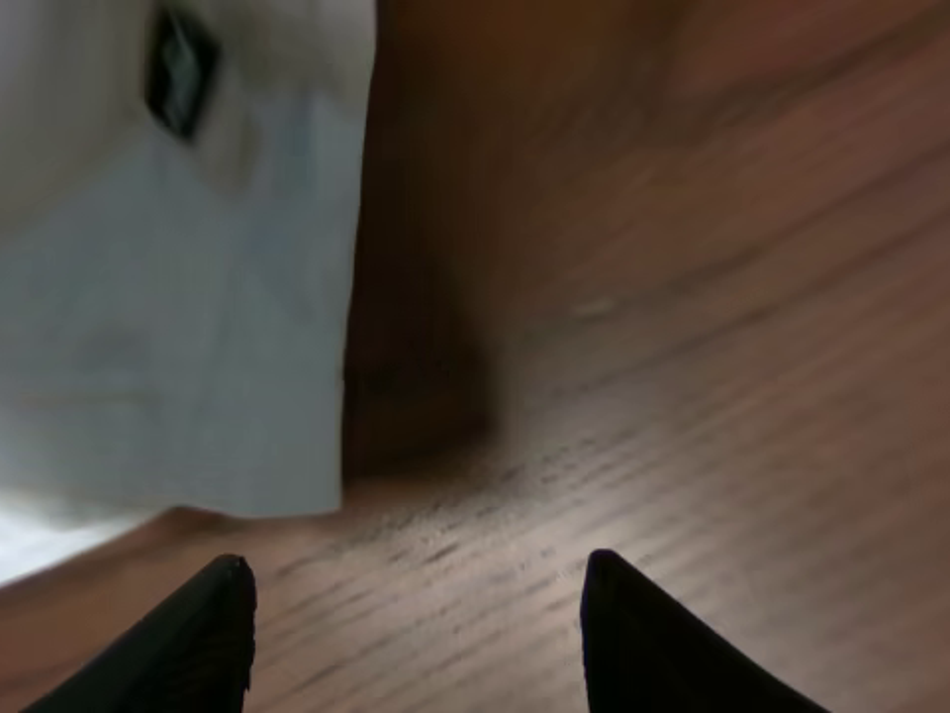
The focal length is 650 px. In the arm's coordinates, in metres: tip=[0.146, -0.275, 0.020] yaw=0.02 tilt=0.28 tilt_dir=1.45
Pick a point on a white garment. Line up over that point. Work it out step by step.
White garment: at (56, 278)
Going straight down, the gripper lands at: (392, 503)
Offset right in the image ≈ -0.061 m
Offset up in the image ≈ 0.043 m
Image right, in the arm's axes = (cos(yaw), sin(yaw)) = (cos(0.02), sin(0.02)) = (1.000, 0.020)
Image up, in the arm's axes = (-sin(yaw), cos(yaw)) = (-0.020, 1.000)
Move = offset right × image right + offset up × image up = -0.061 × (1.000, 0.020) + 0.043 × (-0.020, 1.000) = (-0.062, 0.042) m
Target = tip + move = (0.146, -0.275) + (-0.062, 0.042) = (0.084, -0.233) m
Distance to move = √((-0.062)² + 0.042²) = 0.075 m
Lined up before the move (within 0.02 m)? 0.075 ≥ 0.02, so no
